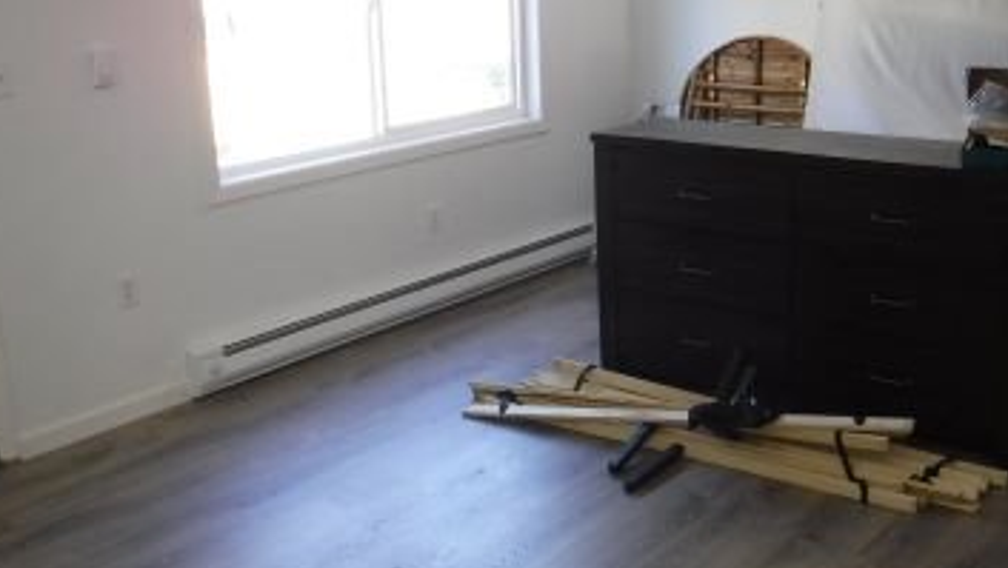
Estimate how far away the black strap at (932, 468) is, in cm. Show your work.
Opposite edges: (915, 481), (952, 458)
Physical size: about 12.0 cm
Size in the image = sqrt((952 - 915)^2 + (481 - 458)^2) = 44 px
Focal length: about 1170 px
Distance = focal length * physical size / size in the image = 1170 * 12.0 / 44 = 319.1 cm
